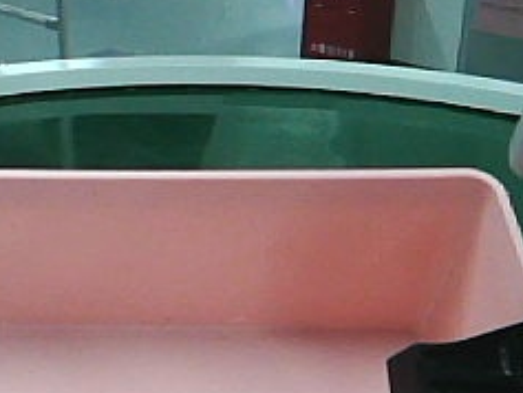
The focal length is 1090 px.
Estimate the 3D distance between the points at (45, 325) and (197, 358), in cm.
7.2
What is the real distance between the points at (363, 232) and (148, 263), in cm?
9.4
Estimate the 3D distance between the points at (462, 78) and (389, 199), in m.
1.310
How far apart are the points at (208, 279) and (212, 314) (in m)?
0.025
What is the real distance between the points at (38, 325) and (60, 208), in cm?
7.8
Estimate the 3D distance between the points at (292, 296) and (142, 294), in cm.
6.9
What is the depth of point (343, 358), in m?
0.504
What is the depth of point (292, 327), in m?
0.511
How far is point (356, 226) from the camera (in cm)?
46.1
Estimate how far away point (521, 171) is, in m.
0.346
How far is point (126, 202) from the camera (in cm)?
44.6
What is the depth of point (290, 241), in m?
0.469
